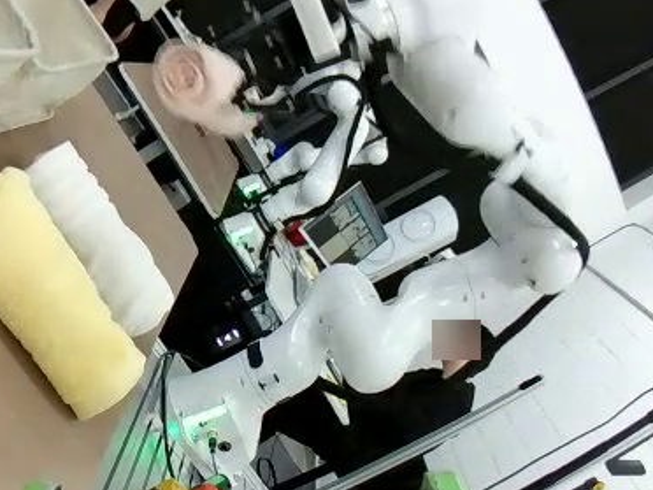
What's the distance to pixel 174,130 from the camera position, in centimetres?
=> 214.5 centimetres
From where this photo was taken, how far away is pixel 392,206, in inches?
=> 198.4 inches
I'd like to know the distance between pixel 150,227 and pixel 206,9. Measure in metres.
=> 3.980 metres
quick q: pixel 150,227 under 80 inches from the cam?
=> yes
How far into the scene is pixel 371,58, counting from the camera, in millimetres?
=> 666 millimetres
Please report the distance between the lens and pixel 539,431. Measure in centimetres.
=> 326.5 centimetres
